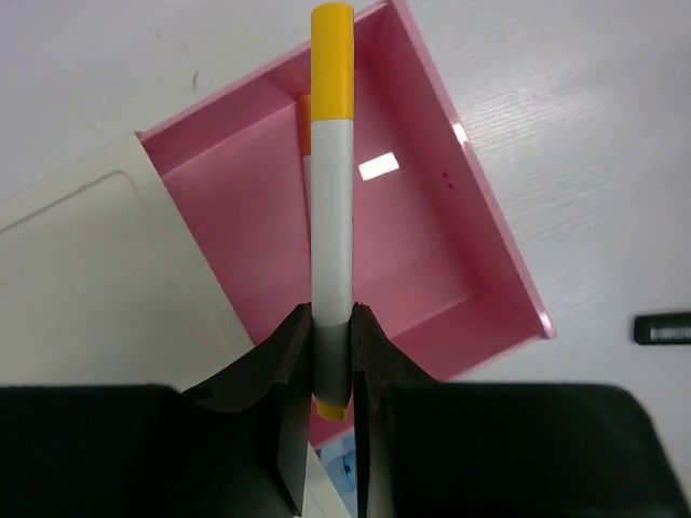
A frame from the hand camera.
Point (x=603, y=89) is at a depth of 0.302 m.
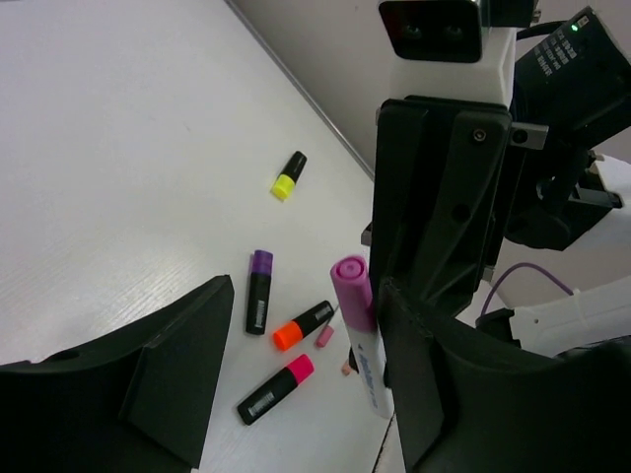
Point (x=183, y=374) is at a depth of 0.102 m.
